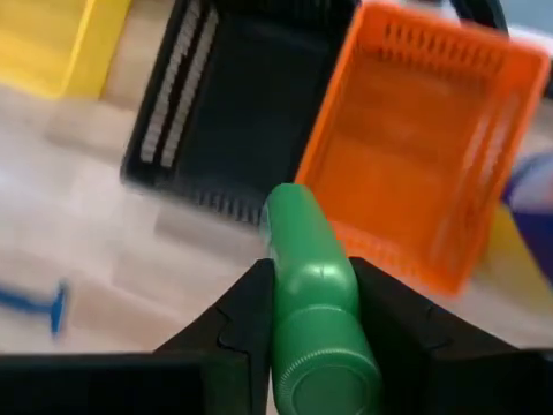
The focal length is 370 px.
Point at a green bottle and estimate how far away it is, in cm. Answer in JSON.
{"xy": [326, 379], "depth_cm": 7.0}
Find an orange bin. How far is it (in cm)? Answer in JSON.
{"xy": [437, 85], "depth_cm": 25.9}
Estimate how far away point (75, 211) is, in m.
0.30
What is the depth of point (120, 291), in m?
0.29
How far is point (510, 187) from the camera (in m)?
0.23
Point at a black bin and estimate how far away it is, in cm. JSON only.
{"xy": [244, 65], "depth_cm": 27.9}
